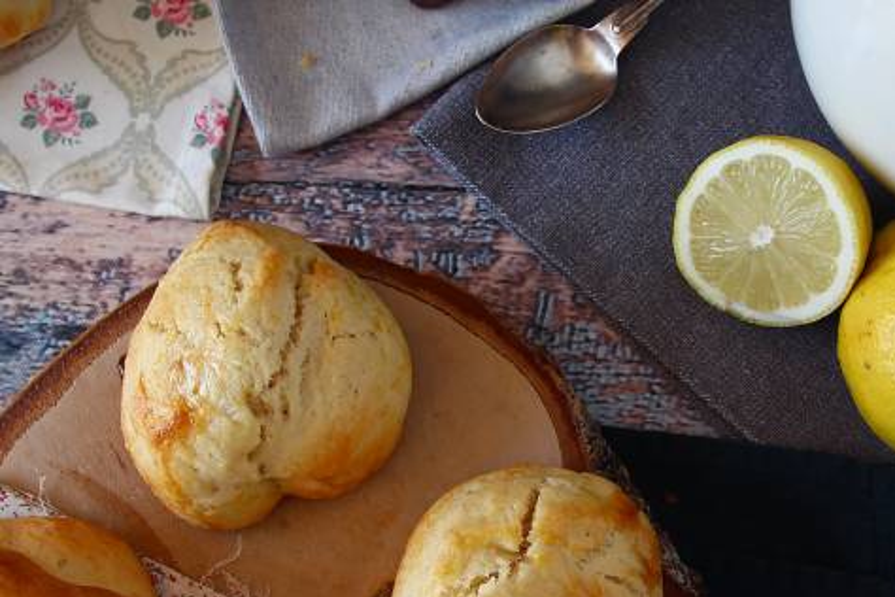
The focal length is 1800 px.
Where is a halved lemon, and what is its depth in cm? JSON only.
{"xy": [773, 231], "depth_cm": 53.5}
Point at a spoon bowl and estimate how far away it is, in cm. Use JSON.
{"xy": [548, 80], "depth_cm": 57.5}
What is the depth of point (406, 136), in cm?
59.5
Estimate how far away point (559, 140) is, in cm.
57.9
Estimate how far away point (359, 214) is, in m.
0.593
